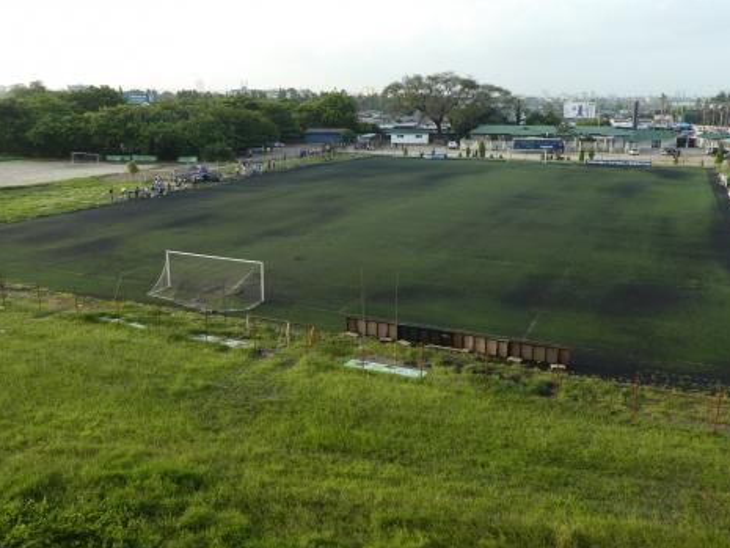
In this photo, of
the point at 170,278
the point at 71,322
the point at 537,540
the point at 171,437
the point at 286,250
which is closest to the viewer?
the point at 537,540

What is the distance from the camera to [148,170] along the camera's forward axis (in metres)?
65.5

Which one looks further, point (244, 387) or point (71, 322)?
point (71, 322)

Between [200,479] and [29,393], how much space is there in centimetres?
640

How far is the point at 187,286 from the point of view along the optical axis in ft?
81.2

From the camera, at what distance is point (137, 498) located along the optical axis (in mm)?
11025

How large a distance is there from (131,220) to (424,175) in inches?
1292

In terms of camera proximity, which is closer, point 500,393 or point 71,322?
point 500,393

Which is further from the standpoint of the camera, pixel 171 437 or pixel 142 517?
pixel 171 437

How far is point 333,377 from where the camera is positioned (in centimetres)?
1684

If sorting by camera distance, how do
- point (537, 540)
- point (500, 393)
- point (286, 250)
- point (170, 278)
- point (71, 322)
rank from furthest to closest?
point (286, 250) → point (170, 278) → point (71, 322) → point (500, 393) → point (537, 540)

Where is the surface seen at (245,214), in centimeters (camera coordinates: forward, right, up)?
(4146, -782, 392)

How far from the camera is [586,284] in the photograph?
85.5 feet

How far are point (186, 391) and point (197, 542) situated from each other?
6231 mm

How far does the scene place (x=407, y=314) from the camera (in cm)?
2252

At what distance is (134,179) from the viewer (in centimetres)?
5762

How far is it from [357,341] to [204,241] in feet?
53.8

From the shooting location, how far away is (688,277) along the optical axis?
27.3 metres

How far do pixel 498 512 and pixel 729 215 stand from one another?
38.5m

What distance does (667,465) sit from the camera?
41.4ft

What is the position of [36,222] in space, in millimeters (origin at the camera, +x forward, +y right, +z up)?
(38469, -19904, 3158)

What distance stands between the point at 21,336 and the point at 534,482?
1586 centimetres

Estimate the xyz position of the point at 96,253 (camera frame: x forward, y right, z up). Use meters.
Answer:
(30.89, -13.06, 1.01)
